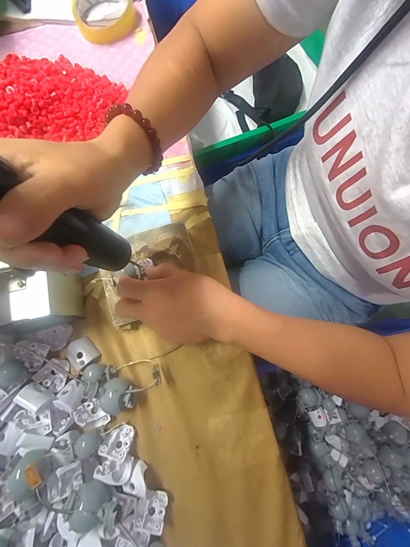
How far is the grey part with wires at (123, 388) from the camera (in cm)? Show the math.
Edge pixels: (101, 408), (158, 364)
Real size ≈ 8.2 cm
Size in the image = √((158 - 101)² + (408 - 364)²) = 72 px
Focal length ≈ 240 px
Depth = focal length · real size / size in the image = 240 · 8.2 / 72 = 27.3 cm
